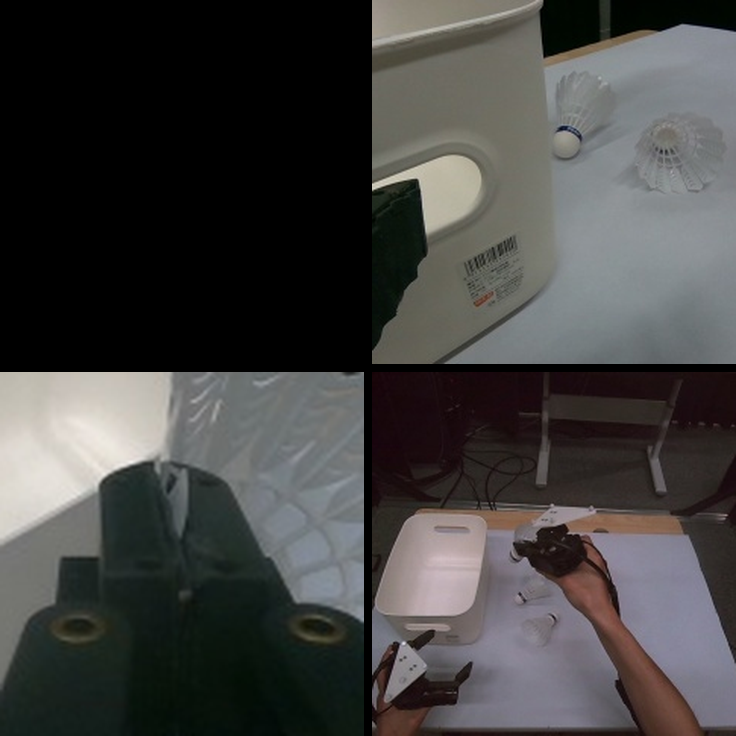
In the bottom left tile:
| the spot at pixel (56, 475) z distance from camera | 41.9 centimetres |
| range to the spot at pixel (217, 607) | 8.0 centimetres |
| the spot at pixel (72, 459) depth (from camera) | 42.7 centimetres |
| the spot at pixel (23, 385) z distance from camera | 41.2 centimetres |
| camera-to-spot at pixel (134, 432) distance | 41.1 centimetres |
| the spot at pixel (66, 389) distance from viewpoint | 42.3 centimetres |
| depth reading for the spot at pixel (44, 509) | 40.2 centimetres |
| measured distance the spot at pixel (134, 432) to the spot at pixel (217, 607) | 34.3 centimetres |
